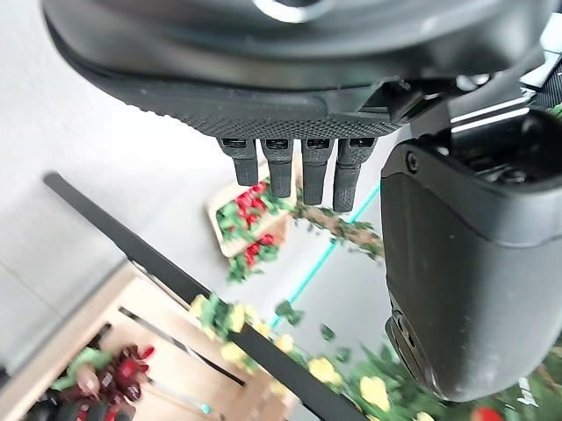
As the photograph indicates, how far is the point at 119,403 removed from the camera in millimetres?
353

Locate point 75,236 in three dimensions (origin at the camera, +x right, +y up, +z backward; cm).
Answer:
(-53.3, -4.0, -64.9)

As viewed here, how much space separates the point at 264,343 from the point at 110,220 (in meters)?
0.378

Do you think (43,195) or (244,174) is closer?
(244,174)

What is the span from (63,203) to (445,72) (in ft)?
2.532

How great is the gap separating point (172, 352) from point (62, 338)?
0.577 ft

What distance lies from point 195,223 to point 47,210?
43.4 cm

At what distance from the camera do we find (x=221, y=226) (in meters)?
1.030

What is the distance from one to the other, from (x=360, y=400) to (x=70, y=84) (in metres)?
0.724

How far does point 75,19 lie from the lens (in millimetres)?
45

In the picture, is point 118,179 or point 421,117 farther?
point 118,179

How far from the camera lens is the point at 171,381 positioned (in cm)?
48.3

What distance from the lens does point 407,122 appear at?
0.236 feet

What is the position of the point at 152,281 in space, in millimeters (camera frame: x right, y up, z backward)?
(-207, -89, -389)

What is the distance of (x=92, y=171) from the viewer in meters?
0.618

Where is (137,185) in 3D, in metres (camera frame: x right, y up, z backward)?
(-0.425, 0.094, -0.724)

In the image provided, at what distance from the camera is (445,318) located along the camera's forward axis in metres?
0.069

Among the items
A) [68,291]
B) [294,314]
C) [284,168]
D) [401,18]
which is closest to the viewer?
[401,18]

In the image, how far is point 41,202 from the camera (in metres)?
0.562

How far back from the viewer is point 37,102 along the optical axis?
0.486 m

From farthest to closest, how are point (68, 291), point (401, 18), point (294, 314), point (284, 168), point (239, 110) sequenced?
point (68, 291) > point (294, 314) > point (284, 168) > point (239, 110) > point (401, 18)

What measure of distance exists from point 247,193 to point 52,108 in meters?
0.631

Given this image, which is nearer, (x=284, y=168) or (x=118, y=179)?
(x=284, y=168)
